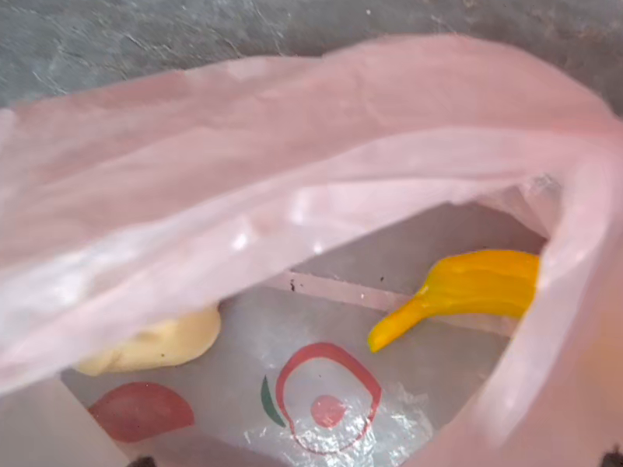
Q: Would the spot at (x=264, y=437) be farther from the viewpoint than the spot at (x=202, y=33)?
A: No.
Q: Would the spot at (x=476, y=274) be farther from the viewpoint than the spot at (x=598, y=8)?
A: No.
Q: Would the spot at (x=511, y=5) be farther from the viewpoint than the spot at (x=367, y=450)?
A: Yes.
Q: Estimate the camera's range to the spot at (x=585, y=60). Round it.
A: Approx. 27 cm.
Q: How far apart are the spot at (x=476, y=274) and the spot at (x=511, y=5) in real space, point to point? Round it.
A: Approx. 16 cm.
